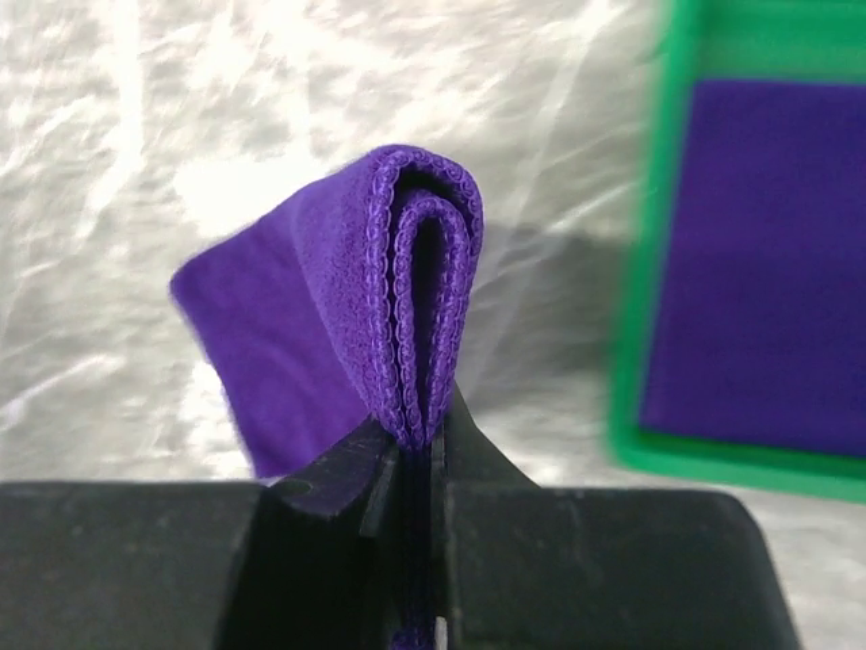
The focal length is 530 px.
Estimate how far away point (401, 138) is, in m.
0.30
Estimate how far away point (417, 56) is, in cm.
29.5
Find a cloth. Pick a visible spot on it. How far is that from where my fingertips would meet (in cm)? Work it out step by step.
Where the fingertips would meet: at (424, 388), depth ≈ 14.9 cm
Cloth: at (759, 352), depth ≈ 23.5 cm
Ahead = object depth - fingertip depth = 23.5 - 14.9 = 8.6 cm
Right of the fingertips ≈ 14.6 cm
Down from the fingertips ≈ -0.5 cm
Straight-line distance = √(ahead² + right² + down²) = √(8.6² + 14.6² + (-0.5)²) = 17.0 cm
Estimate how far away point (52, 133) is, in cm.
33.3
